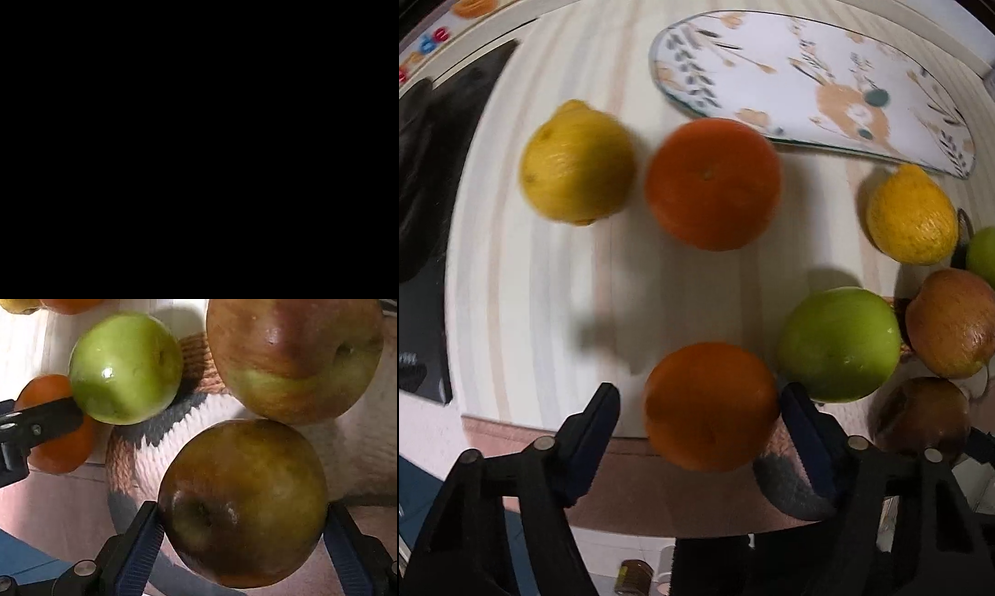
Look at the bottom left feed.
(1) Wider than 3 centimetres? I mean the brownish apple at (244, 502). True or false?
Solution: True.
